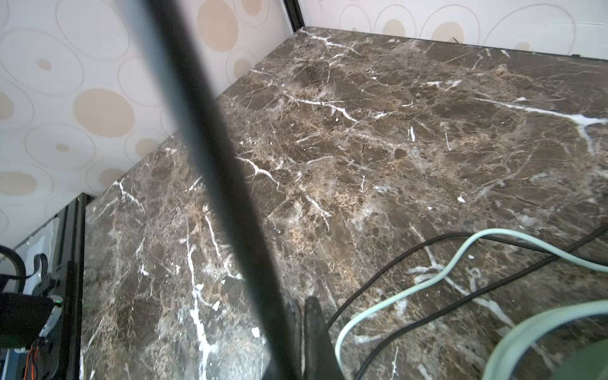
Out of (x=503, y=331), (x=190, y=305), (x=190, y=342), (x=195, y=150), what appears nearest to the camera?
(x=195, y=150)

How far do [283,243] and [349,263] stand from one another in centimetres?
8.5

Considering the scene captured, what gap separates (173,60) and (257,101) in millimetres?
435

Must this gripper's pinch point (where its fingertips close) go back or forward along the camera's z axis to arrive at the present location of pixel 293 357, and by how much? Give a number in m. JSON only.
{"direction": "back", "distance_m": 0.031}

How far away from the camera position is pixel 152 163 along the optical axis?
0.492 metres

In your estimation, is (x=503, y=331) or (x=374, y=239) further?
(x=374, y=239)

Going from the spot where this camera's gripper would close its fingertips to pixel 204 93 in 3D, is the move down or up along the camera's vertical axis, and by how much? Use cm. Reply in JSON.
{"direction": "up", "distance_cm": 8.2}

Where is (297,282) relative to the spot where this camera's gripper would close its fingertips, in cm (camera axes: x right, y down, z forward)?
(-0.6, 4.9, 14.2)

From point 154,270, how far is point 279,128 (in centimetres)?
29.4

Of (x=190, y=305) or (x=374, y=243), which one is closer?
(x=374, y=243)

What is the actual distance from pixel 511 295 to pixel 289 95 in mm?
426

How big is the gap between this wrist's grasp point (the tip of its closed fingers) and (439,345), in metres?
0.151

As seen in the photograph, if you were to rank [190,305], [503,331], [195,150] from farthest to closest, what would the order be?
[190,305], [503,331], [195,150]

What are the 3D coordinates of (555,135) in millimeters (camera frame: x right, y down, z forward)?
(266, -51, 224)

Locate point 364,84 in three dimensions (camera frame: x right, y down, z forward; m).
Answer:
(0.108, -0.171, 0.377)

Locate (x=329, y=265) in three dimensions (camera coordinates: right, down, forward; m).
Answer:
(0.028, 0.080, 0.234)

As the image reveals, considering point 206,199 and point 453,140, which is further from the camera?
point 206,199

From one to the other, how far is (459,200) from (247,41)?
0.643 m

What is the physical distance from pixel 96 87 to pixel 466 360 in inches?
28.63

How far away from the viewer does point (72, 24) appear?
405 millimetres

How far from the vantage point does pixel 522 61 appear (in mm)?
288

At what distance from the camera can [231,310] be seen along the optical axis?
0.807ft

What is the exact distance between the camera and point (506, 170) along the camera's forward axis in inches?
8.77

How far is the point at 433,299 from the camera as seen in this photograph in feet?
0.618

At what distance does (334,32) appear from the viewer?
0.521 meters

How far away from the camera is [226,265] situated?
11.01 inches

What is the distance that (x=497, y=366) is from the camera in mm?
134
